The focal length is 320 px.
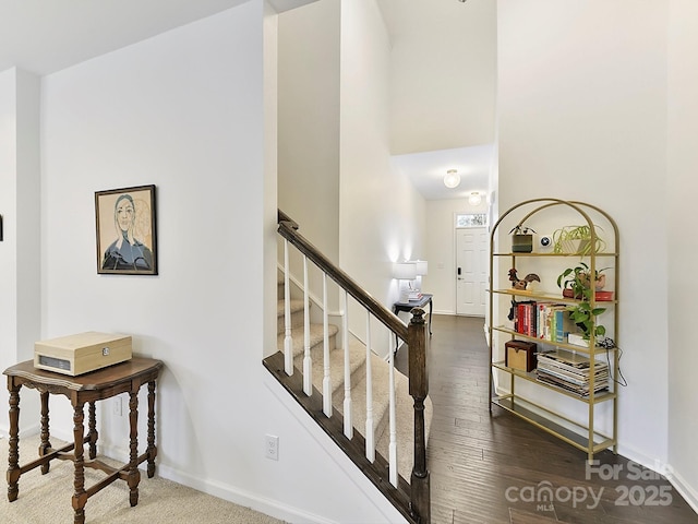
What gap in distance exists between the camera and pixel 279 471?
1.62 meters

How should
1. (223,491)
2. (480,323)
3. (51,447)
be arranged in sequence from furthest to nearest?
(480,323) → (51,447) → (223,491)

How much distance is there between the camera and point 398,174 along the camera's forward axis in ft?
15.7

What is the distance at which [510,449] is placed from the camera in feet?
7.30

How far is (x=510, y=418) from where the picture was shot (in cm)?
264

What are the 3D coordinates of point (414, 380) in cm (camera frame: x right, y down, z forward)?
(27, 49, 134)

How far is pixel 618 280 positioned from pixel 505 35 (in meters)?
2.23

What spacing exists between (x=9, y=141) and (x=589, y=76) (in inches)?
164

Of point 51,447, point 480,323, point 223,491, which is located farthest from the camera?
point 480,323

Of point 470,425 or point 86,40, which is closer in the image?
point 86,40

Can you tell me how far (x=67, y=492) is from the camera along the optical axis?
1.79m

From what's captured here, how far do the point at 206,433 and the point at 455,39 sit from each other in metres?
4.92

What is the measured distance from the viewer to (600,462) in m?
2.11

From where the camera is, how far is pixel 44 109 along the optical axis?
2.29 metres

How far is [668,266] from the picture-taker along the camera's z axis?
201 cm

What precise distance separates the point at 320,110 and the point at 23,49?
6.26 feet

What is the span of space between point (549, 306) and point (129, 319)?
9.51 ft

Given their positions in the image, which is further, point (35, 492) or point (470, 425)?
point (470, 425)

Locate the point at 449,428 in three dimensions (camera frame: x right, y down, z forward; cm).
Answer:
(78, 128, 249)

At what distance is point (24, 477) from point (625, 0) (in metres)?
4.85

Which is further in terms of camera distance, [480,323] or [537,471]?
[480,323]

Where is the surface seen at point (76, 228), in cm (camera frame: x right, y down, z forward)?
(-183, -22, 217)

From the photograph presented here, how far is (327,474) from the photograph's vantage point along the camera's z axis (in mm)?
1516
